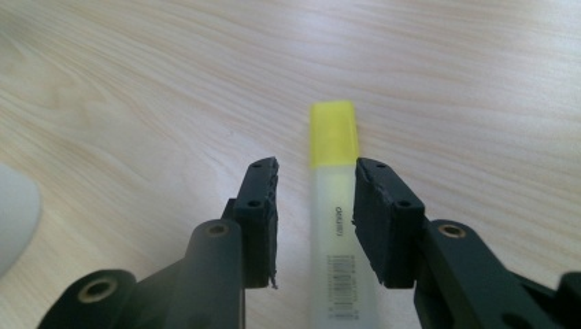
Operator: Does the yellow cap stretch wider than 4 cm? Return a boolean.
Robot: False
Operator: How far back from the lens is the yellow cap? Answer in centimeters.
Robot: The depth is 15.0 cm.
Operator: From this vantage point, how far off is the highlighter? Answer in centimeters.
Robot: Maybe 10.9 cm.
